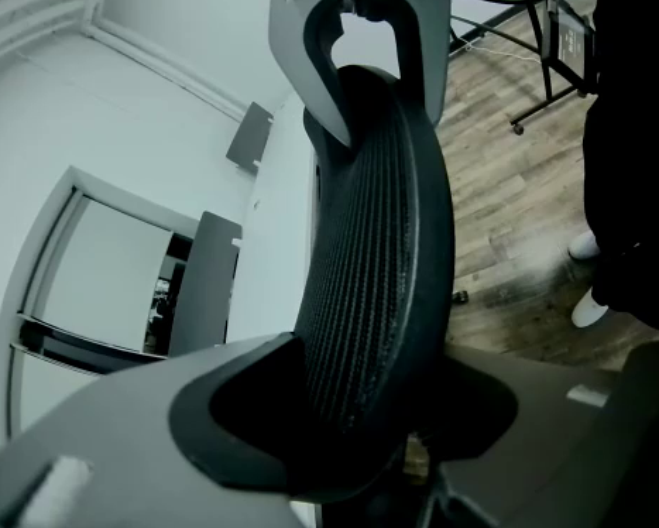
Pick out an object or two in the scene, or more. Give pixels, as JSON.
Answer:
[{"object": "glazed panel", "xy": [102, 285]}]

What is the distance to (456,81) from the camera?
1.220 meters

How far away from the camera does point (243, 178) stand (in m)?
1.442

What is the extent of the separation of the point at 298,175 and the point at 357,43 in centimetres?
155.2

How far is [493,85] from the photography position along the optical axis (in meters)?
0.974

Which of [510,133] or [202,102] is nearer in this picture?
[510,133]

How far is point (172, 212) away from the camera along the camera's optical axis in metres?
1.035

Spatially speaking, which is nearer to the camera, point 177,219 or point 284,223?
point 284,223

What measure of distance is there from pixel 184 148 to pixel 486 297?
1998mm

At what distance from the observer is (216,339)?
3.172 feet

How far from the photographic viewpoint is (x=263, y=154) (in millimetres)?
1511

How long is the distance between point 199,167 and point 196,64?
1158 millimetres

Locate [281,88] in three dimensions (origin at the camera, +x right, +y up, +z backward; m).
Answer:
(-0.478, 1.618, -1.572)

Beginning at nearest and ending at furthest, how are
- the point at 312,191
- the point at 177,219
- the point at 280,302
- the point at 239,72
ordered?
1. the point at 280,302
2. the point at 312,191
3. the point at 177,219
4. the point at 239,72

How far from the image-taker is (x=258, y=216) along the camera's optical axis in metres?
1.141

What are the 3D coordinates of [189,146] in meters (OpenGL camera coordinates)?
(-0.978, 0.774, -1.190)

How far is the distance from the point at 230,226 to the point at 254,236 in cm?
21.3

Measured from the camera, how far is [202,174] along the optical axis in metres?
1.212
